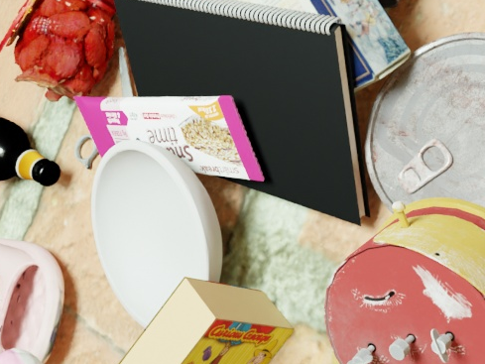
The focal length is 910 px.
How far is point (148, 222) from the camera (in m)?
0.67
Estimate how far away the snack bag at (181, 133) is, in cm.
70.5
